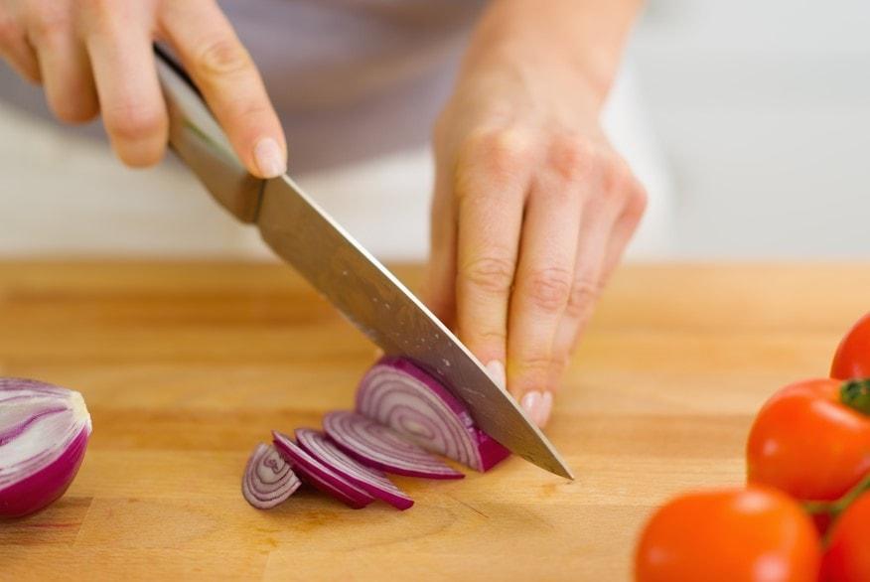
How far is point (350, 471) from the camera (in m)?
0.576
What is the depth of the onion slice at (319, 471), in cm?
56.9
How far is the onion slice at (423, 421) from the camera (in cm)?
59.9
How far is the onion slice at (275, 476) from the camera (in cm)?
57.7
